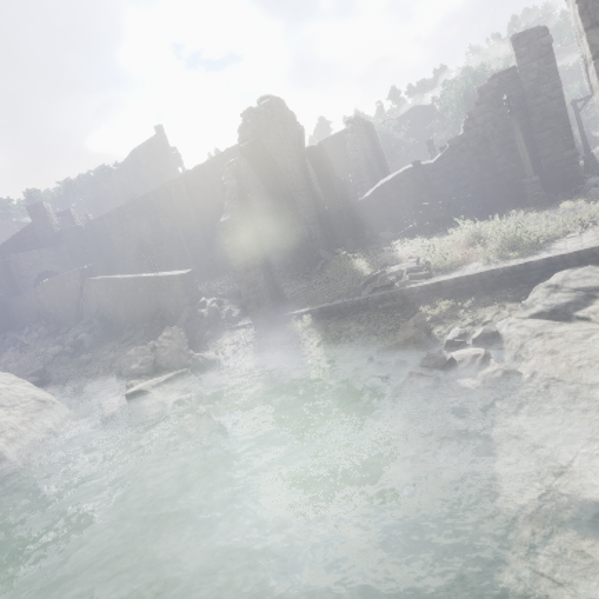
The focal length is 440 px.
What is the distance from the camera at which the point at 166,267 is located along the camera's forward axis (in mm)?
29981

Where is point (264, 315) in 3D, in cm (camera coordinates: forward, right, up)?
(1454, -121, -49)

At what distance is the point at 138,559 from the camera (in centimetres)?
766

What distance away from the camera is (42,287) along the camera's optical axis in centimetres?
2206

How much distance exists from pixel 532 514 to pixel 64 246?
33.1 metres

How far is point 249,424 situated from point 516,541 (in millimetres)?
6158

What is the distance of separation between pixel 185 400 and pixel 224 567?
562 centimetres

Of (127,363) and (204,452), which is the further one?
(127,363)

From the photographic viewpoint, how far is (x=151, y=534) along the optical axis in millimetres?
7985

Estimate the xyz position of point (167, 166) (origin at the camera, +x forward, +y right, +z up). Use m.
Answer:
(63.80, -19.87, 20.03)

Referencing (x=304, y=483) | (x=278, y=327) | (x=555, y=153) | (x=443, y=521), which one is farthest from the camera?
(x=555, y=153)

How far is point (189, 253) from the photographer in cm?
2749

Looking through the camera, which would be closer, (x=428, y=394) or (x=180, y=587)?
(x=180, y=587)

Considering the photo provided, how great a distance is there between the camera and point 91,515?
392 inches

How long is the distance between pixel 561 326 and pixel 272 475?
6.14 m

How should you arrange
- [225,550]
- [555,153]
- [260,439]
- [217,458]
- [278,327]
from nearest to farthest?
[225,550] → [217,458] → [260,439] → [278,327] → [555,153]

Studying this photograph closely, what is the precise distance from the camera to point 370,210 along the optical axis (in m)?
23.6

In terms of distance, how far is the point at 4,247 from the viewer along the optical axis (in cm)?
3164

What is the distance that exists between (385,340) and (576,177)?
14.4 metres

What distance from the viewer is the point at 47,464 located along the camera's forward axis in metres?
11.7

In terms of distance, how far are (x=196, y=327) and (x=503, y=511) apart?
480 inches

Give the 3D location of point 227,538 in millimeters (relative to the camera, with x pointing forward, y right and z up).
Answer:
(7742, -1289, -4136)

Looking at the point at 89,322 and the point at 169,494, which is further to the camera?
the point at 89,322
